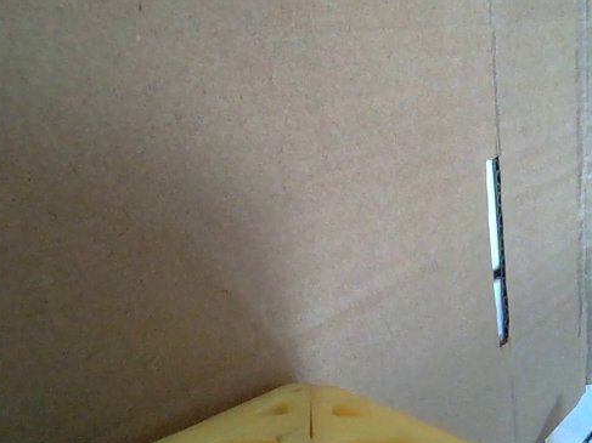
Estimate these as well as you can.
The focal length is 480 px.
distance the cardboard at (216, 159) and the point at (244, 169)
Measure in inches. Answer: ~0.2 inches.
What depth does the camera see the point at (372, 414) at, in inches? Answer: ~3.0 inches.
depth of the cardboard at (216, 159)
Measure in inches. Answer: ~3.2 inches.
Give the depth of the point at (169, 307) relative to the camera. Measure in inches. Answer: ~3.1 inches.
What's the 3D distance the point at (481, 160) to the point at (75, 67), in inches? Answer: ~4.0 inches.
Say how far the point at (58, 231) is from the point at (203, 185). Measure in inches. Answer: ~0.9 inches.
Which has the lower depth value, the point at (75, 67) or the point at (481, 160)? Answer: The point at (75, 67).
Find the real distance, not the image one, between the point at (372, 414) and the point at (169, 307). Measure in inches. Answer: ~1.5 inches.
